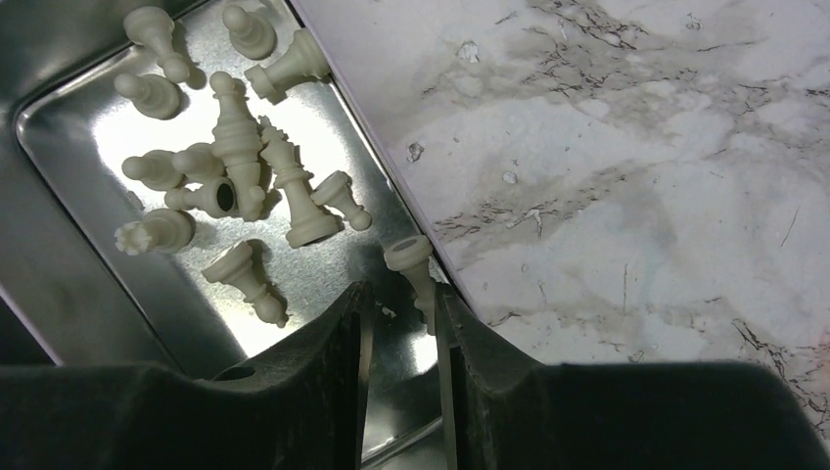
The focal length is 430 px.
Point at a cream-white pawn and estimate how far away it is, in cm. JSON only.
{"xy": [229, 269], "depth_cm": 15.6}
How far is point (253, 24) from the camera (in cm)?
15.1
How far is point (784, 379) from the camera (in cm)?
20.4
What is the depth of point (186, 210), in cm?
16.2
